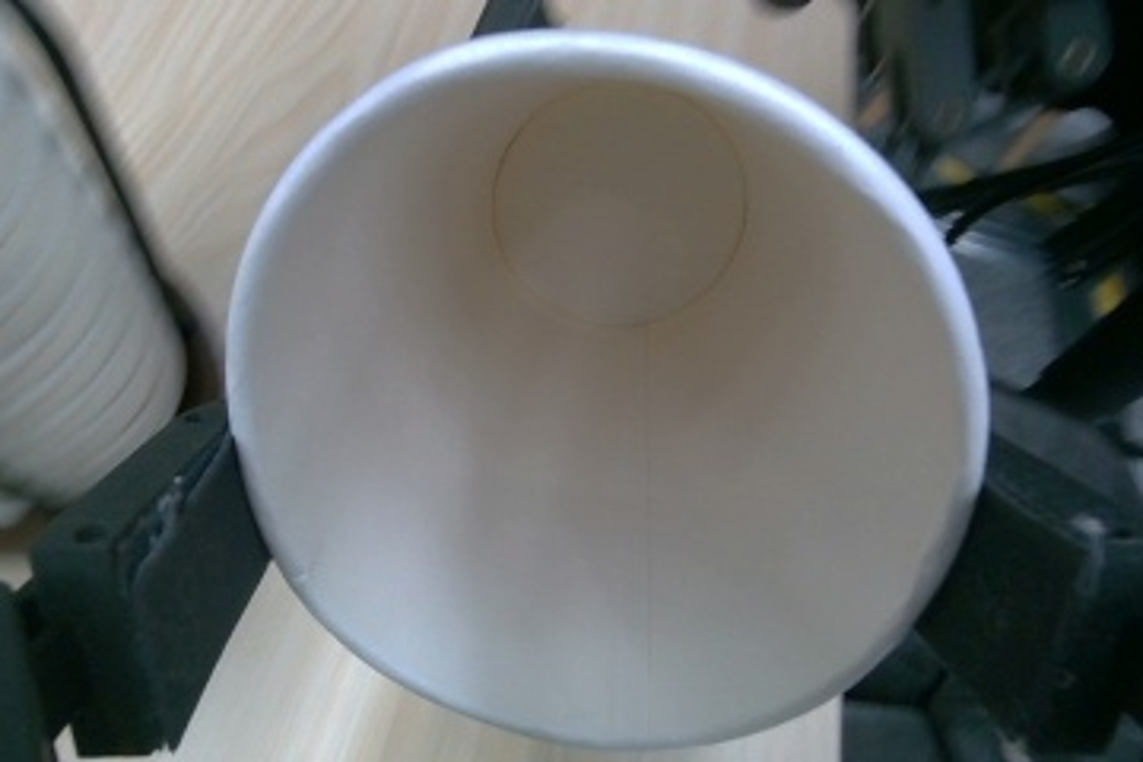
breadth of the cup: 7.8 cm
the cup depth from viewpoint: 13.8 cm
